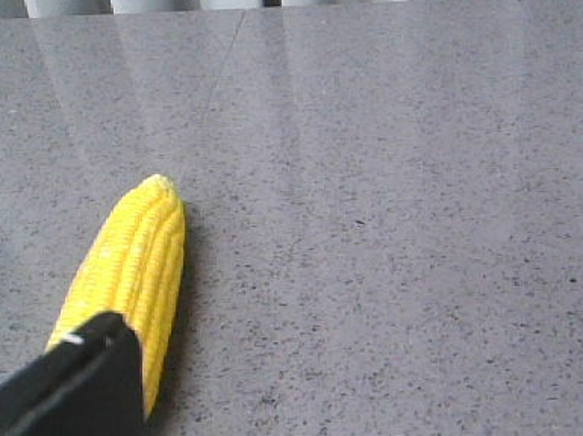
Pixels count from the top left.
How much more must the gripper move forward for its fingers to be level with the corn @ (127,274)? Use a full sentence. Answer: The along-axis distance from the fingertips to the corn @ (127,274) works out to 209mm.
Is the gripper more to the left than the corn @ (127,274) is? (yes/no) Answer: no
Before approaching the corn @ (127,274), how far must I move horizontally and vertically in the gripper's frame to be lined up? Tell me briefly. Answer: Move the gripper 113mm left and 104mm down.
